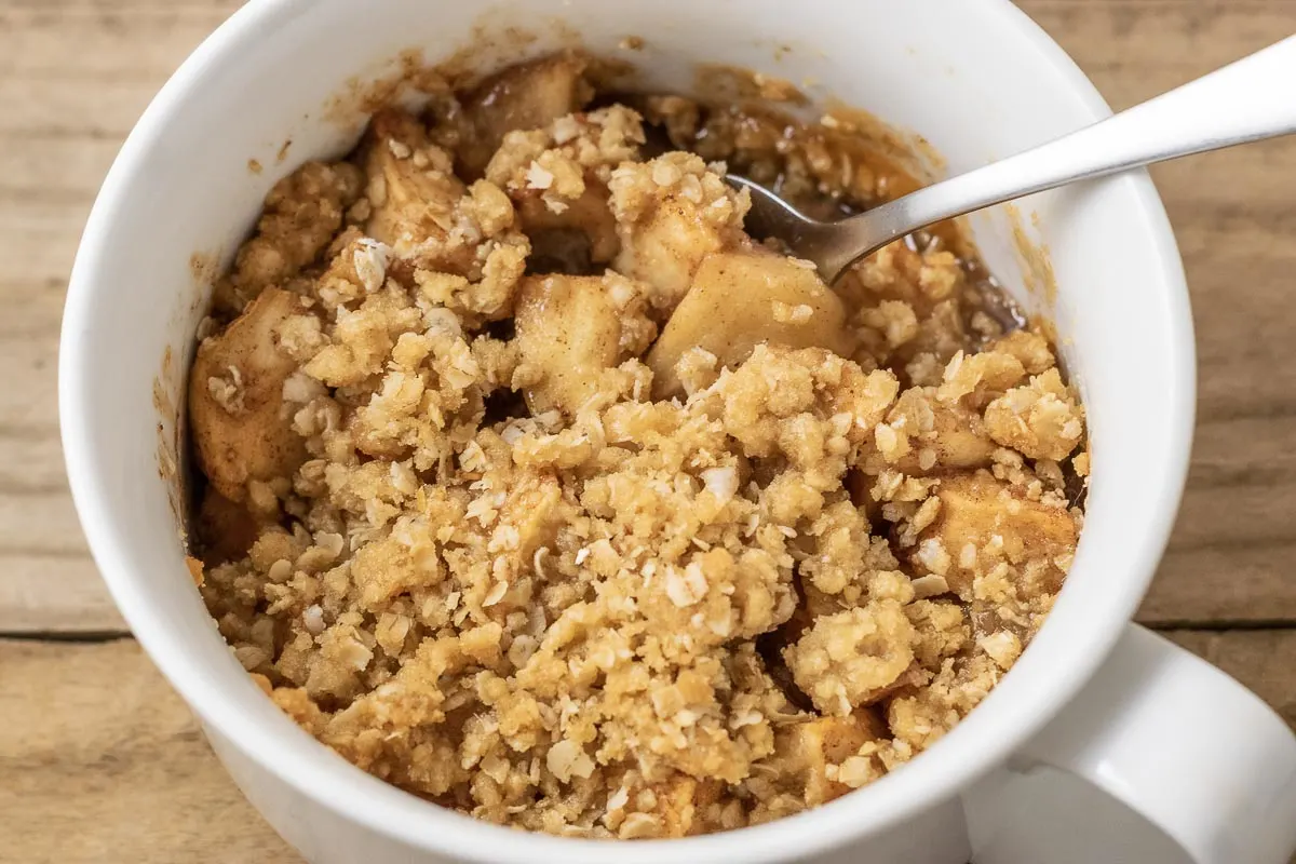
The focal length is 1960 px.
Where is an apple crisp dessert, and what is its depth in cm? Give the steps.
Pixel: (617, 462)
Endpoints: (196, 378), (1070, 553)
Span in pixels = sqrt((1070 - 196)^2 + (553 - 378)^2) = 891 px
Physical span ≈ 7.9 cm
Depth = focal length * physical span / span in pixels = 1960 * 7.9 / 891 = 17.4 cm
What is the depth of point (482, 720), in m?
0.17
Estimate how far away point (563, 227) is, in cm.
19.0
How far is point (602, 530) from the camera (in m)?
0.17
